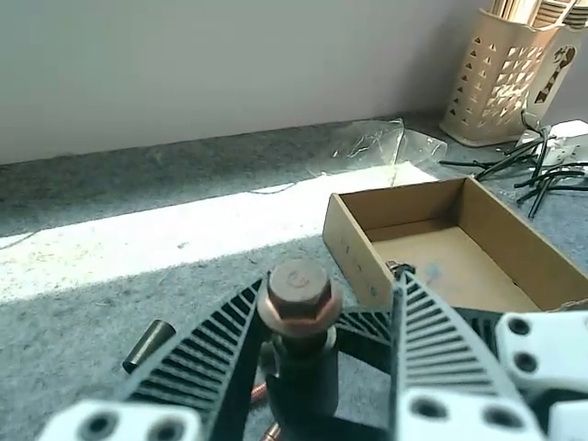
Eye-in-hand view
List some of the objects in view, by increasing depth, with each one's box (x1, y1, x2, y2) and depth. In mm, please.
- white power strip: [38, 400, 202, 441], 72 mm
- white power strip: [396, 388, 546, 441], 74 mm
- white power strip: [495, 311, 588, 392], 103 mm
- dark metal cylinder: [274, 327, 338, 415], 119 mm
- copper rod: [250, 382, 266, 405], 258 mm
- dark metal cylinder: [122, 320, 175, 374], 268 mm
- brown cardboard box: [323, 178, 588, 311], 398 mm
- clear plastic bag: [308, 119, 447, 186], 479 mm
- black cable: [528, 177, 557, 219], 492 mm
- beige plastic basket: [441, 10, 562, 147], 502 mm
- black cable: [474, 140, 542, 181], 531 mm
- black cable: [532, 127, 550, 177], 543 mm

